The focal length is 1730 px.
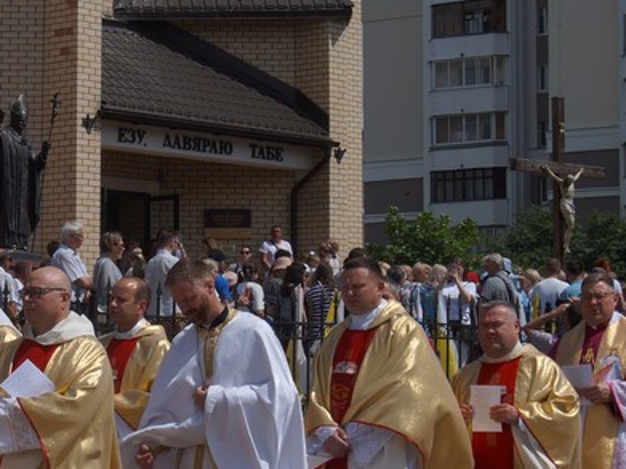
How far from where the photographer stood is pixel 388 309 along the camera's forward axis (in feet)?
30.6

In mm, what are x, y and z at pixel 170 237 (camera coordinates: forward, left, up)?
(19285, 1588, -33)

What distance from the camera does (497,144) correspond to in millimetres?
69989

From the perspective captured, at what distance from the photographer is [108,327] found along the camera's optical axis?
50.8 feet

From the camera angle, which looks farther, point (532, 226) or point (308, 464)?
point (532, 226)

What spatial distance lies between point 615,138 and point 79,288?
2074 inches

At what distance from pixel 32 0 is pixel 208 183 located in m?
4.16

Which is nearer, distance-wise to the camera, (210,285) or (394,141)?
(210,285)

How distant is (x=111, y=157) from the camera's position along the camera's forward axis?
2406cm

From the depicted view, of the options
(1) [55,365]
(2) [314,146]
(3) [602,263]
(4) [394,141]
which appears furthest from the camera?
(4) [394,141]

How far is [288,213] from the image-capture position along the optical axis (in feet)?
84.6

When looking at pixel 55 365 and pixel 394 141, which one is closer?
pixel 55 365

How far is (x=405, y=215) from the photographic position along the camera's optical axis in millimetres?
71893

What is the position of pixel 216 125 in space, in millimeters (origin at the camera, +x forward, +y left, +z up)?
(23423, 1298, 1470)

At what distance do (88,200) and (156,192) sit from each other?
284 centimetres

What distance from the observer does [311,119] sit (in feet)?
83.8

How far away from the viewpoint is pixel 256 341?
341 inches

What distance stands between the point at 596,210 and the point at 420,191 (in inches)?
332

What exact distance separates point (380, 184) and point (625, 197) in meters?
11.1

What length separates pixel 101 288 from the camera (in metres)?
18.0

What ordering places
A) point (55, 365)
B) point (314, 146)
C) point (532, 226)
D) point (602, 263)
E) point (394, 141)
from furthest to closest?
1. point (394, 141)
2. point (532, 226)
3. point (314, 146)
4. point (602, 263)
5. point (55, 365)

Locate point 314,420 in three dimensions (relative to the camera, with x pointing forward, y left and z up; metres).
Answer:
(9.16, -0.01, -0.98)

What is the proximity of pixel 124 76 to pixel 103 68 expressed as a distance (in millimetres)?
328
